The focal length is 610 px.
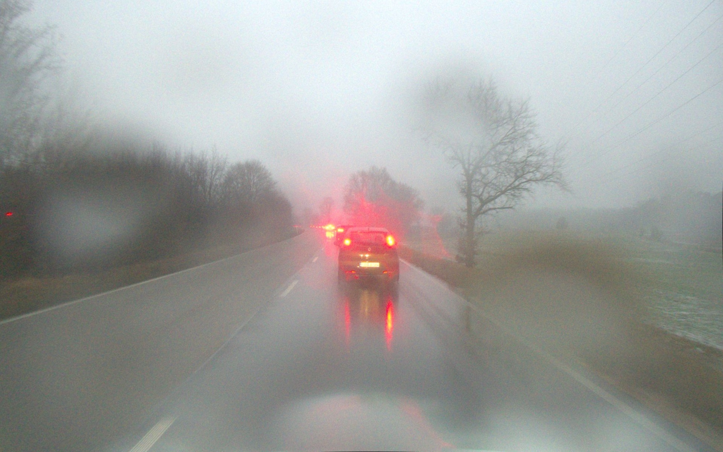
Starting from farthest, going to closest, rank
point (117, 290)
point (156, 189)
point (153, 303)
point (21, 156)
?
1. point (156, 189)
2. point (21, 156)
3. point (117, 290)
4. point (153, 303)

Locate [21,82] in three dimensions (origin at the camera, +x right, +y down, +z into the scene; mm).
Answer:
(-14939, -5744, 26230)

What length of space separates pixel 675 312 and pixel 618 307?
2.94m

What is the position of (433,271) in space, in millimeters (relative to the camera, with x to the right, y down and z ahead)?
(2186, 1537, 20145)

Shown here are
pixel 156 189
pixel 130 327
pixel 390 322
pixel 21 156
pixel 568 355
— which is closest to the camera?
pixel 568 355

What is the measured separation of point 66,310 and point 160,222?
24868 millimetres

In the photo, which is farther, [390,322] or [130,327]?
[390,322]

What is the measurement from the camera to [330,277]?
15511 millimetres

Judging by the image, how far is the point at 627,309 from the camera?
107 feet

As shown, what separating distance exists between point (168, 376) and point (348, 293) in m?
9.17

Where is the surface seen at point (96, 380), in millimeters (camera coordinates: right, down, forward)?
(-2709, 1502, 6074)

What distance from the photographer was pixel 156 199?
35808 millimetres

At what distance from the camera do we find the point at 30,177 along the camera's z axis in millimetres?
22054

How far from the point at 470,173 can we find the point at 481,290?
60.3 feet

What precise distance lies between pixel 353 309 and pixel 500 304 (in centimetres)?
476

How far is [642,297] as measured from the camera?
37949 mm

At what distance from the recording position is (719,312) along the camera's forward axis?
31.5m

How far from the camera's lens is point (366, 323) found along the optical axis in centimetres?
1538

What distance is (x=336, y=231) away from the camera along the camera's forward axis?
42414 mm

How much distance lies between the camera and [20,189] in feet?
74.9

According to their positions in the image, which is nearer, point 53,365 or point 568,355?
point 53,365

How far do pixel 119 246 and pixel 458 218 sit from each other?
661 inches

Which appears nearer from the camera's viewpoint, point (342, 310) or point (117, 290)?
point (117, 290)
